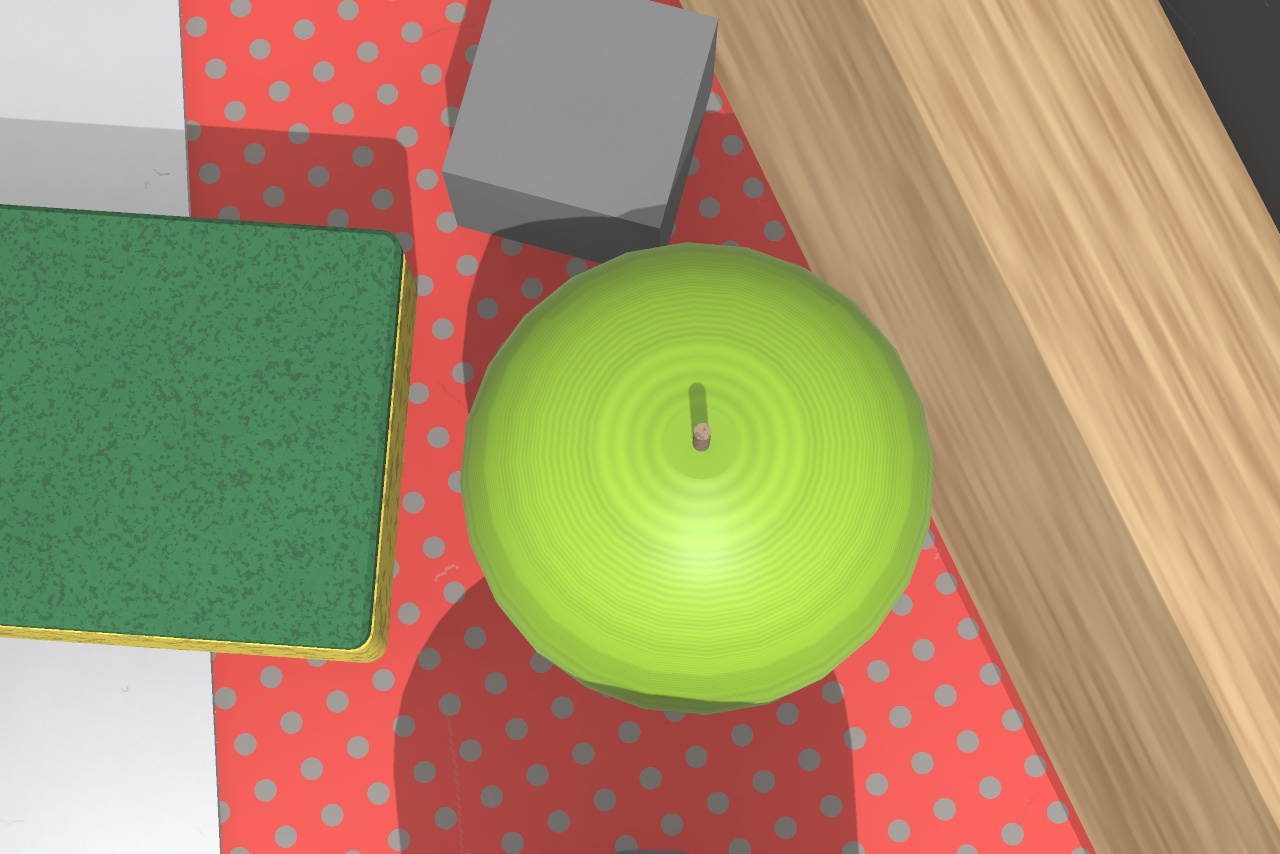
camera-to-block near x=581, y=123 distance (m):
0.424
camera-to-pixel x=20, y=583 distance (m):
0.413
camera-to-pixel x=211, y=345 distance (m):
0.419
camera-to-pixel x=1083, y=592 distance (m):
1.126
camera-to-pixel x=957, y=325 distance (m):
1.145
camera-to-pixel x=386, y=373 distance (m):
0.419
